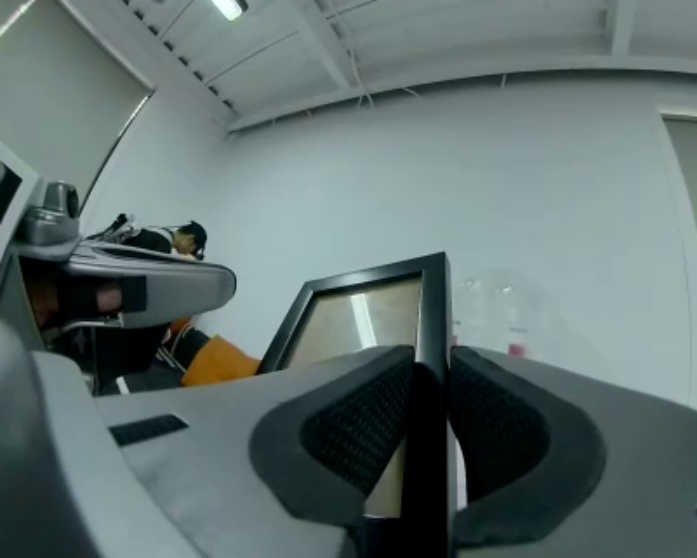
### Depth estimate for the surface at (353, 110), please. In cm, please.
187

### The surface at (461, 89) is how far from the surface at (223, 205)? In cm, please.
235

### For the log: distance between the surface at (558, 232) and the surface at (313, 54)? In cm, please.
214

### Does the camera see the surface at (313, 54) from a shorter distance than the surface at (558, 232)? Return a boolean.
false

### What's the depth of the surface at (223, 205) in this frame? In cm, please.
255

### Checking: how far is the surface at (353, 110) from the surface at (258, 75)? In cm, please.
108

